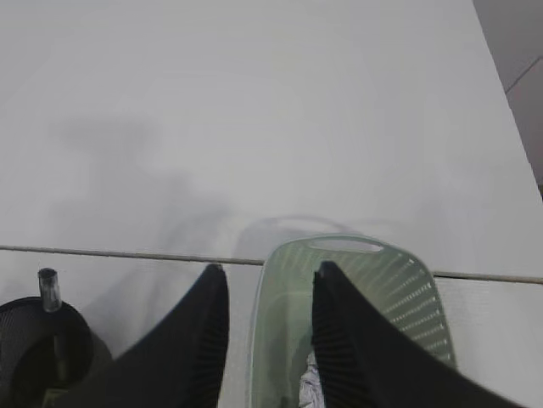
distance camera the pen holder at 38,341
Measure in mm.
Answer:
Approximately 347 mm.
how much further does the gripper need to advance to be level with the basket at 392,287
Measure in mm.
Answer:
Approximately 205 mm.
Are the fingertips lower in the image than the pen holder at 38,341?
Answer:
No.
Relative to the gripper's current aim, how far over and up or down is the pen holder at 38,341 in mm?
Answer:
Left 188 mm; down 185 mm.
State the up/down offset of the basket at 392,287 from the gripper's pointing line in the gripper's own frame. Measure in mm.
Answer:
Down 166 mm.
